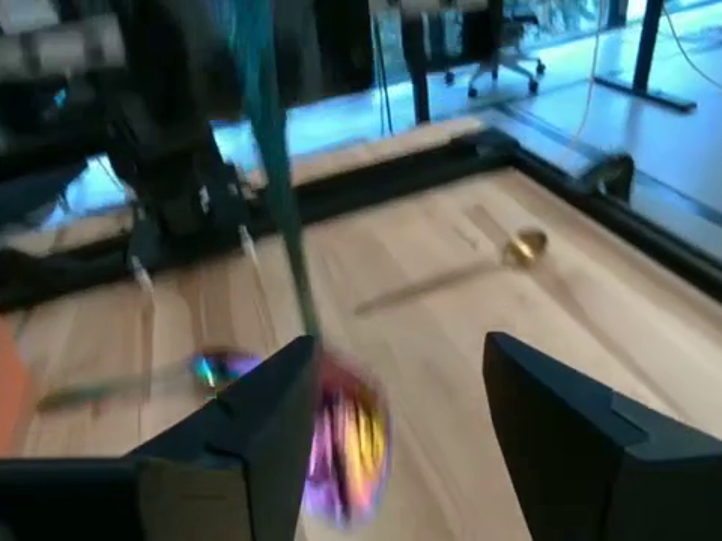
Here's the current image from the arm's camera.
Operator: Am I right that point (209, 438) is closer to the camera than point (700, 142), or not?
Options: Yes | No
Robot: Yes
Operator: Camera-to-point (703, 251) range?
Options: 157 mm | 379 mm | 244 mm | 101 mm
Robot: 379 mm
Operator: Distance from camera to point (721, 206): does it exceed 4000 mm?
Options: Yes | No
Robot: No
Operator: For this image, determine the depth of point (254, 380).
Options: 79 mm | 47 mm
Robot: 79 mm
